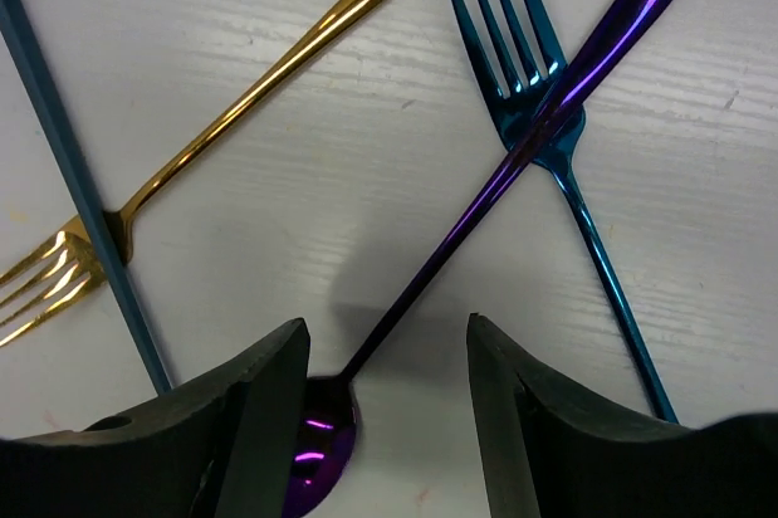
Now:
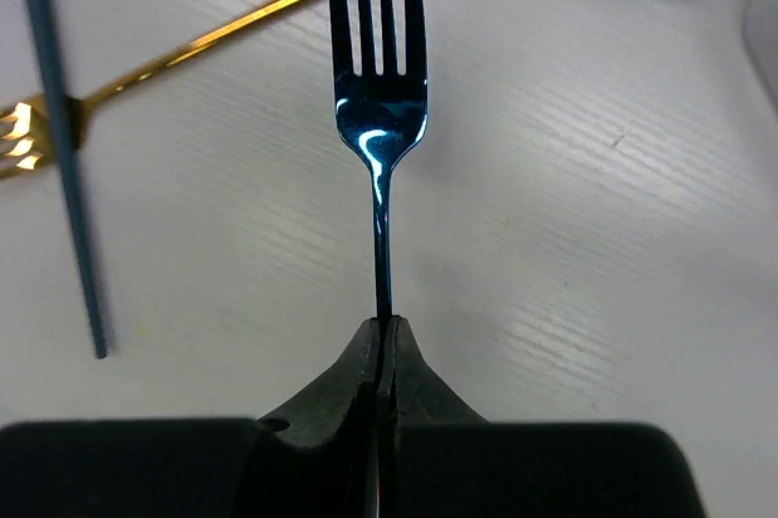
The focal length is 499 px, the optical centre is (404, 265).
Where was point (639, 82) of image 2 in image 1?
[744, 20]
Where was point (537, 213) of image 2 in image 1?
[646, 210]
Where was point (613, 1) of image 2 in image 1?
out of view
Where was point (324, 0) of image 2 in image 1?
[348, 35]
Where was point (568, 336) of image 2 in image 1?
[718, 346]
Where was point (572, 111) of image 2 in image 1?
[664, 79]
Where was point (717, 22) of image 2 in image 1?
out of view
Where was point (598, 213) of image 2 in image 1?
[725, 192]
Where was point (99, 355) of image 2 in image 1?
hidden
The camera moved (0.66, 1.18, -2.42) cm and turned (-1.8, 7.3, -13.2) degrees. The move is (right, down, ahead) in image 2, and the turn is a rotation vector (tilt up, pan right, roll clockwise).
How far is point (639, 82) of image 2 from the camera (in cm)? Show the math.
Same point in image 1: (744, 20)
Lens distortion: small
Corrected for the turn = (744, 20) rotated by (1.8, -7.3, 13.2) degrees = (706, 93)
Parallax in x = 706 − 639 = 67 px
Pixels from centre = 706 − 404 = 302 px
Depth = (focal length × move right − pixels from centre × move ahead) ÷ parallax = (499 × 0.66 − 302 × (-2.42)) ÷ 67 = (329.34 − (-730.84)) ÷ 67 = 1060.18 ÷ 67 = 15.8 cm
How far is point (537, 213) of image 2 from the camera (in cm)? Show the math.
Same point in image 1: (646, 210)
Lens distortion: small
Corrected for the turn = (646, 210) rotated by (1.8, -7.3, 13.2) degrees = (580, 244)
Parallax in x = 580 − 537 = 43 px
Pixels from centre = 580 − 404 = 176 px
Depth = (focal length × move right − pixels from centre × move ahead) ÷ parallax = (499 × 0.66 − 176 × (-2.42)) ÷ 43 = (329.34 − (-425.92)) ÷ 43 = 755.26 ÷ 43 = 17.6 cm
